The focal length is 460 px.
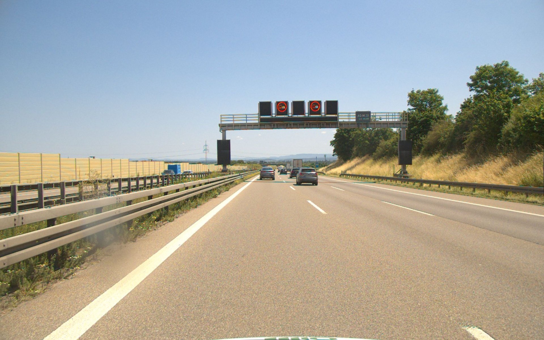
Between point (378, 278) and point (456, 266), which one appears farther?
point (456, 266)

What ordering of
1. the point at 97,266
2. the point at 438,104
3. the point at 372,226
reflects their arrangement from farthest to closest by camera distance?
the point at 438,104
the point at 372,226
the point at 97,266

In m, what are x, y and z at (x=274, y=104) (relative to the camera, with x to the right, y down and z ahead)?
(-0.16, -6.84, 52.04)

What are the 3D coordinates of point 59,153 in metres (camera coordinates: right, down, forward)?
(-28.94, -1.69, 61.06)

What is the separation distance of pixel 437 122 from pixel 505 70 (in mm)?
16021

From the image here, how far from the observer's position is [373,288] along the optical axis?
5805 millimetres

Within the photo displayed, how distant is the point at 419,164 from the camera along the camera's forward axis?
184ft

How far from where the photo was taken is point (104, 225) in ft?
27.1

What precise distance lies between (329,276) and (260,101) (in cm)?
4678

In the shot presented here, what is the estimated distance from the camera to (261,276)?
6.42 m

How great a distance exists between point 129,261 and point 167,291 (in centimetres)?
206

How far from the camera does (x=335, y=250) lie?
27.5ft

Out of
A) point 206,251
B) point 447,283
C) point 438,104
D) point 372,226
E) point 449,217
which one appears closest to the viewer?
point 447,283

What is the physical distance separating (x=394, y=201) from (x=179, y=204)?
10.5 metres

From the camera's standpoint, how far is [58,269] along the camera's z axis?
631 cm

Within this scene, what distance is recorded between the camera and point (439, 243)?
9410 mm

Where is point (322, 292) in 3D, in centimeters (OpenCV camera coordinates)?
(56, 145, 555)

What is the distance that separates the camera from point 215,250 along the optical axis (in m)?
8.45

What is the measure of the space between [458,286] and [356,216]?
8.50 m

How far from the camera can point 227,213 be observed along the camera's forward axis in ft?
49.7

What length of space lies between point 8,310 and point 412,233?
8691 millimetres

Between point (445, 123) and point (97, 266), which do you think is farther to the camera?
point (445, 123)

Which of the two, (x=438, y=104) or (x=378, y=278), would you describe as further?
(x=438, y=104)
